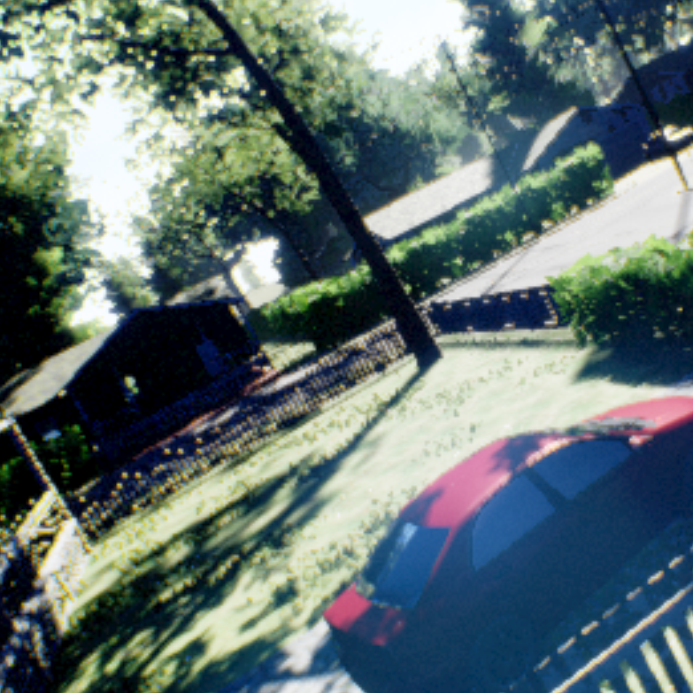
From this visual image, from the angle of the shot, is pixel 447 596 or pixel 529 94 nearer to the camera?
pixel 447 596

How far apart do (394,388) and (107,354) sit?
92.9ft

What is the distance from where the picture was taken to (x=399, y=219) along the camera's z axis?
205 feet

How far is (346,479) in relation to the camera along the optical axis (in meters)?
18.2

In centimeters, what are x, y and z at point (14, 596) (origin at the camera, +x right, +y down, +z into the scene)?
(-598, 458, 1718)

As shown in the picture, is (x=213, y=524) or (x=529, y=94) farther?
(x=529, y=94)

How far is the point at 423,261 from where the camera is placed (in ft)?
151

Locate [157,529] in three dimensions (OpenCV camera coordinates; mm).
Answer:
(-4768, 4783, 23784)

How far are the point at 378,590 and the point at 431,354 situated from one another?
58.6 feet

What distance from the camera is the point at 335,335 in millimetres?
45181

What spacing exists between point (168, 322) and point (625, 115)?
115 ft

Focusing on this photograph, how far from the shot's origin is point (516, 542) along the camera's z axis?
788 cm

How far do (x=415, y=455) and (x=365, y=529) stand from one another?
3127mm

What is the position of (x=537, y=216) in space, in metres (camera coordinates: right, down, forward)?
(11.08, -7.48, 47.13)

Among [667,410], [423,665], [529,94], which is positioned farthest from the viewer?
[529,94]

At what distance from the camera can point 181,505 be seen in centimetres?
2525

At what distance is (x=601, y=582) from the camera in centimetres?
814

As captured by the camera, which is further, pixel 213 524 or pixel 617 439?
pixel 213 524

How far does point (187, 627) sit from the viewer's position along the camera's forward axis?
14658 millimetres

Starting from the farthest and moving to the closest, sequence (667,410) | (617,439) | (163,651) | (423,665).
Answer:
(163,651)
(667,410)
(617,439)
(423,665)

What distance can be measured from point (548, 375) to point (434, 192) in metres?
49.2

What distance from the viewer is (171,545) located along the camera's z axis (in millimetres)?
20648

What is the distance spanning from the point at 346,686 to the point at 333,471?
9.90 metres
